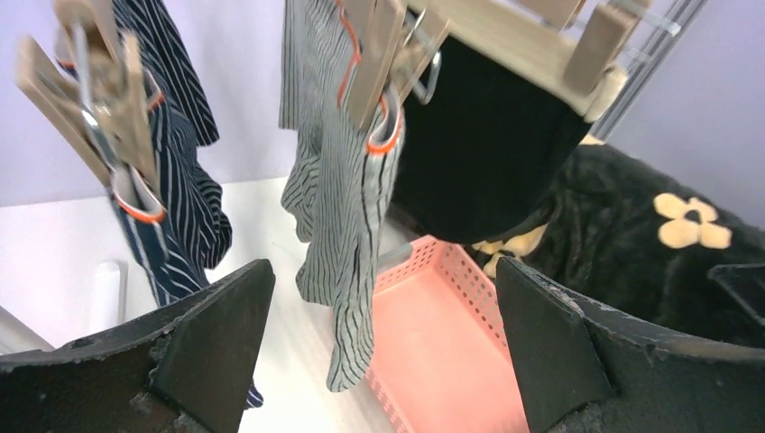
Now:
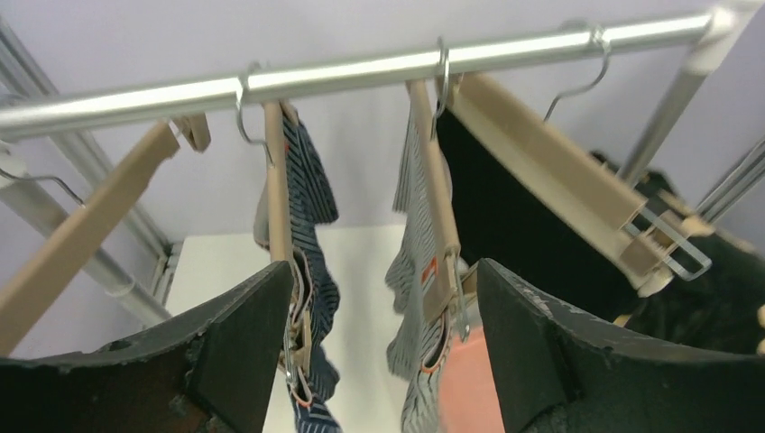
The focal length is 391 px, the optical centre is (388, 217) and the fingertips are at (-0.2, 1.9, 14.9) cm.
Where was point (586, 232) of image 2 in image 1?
[522, 65]
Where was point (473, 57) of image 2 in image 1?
out of view
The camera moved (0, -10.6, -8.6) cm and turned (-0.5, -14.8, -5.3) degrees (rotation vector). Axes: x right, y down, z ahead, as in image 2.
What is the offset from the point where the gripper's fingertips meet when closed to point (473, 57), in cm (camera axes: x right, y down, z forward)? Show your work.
In image 1: out of view, so can't triangulate
Estimated depth ~ 24.0 cm
Right of the camera = (x - centre x) * depth / focal length = (473 - 388) * 24.0 / 391 = 5.2 cm
Down from the camera = (y - centre y) * depth / focal length = (57 - 217) * 24.0 / 391 = -9.8 cm
From the fingertips = (right, down, depth) - fingertips = (5.2, -9.8, 24.0) - (-0.2, 1.9, 14.9) = (5.4, -11.7, 9.1) cm
If I closed now, would that point be between the fingertips? no
